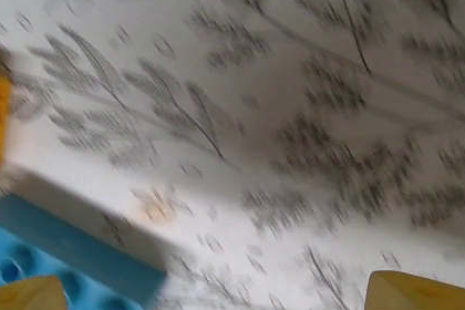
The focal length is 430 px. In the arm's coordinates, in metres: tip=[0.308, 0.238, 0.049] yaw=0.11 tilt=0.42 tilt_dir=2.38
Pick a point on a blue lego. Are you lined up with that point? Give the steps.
Blue lego: pixel (9, 240)
Going straight down, the gripper lands at: (247, 235)
Error right in the picture: about -0.067 m
Error up in the picture: about -0.001 m
Picture right, in the arm's axes = (cos(yaw), sin(yaw)) = (cos(0.11), sin(0.11)) = (0.994, 0.110)
Picture up, in the arm's axes = (-sin(yaw), cos(yaw)) = (-0.110, 0.994)
Move = error right * picture right + error up * picture up = -0.067 * (0.994, 0.110) + (-0.001) * (-0.110, 0.994) = (-0.066, -0.008) m
New position = tip + move = (0.308, 0.238) + (-0.066, -0.008) = (0.242, 0.230) m
Distance to move = sqrt((-0.066)^2 + (-0.008)^2) = 0.066 m
Lined up (within 0.02 m)? 0.066 >= 0.02, so no
